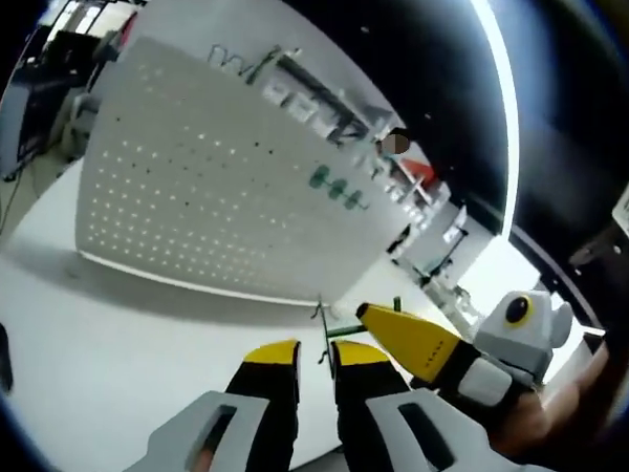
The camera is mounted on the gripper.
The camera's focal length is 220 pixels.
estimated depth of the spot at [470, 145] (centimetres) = 267.1
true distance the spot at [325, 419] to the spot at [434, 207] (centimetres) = 510.9
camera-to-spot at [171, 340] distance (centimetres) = 27.9
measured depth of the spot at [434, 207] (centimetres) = 453.4
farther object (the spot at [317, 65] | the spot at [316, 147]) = spot at [317, 65]
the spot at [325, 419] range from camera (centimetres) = 32.1
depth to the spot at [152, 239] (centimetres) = 30.3
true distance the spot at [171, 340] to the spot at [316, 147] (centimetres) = 39.6
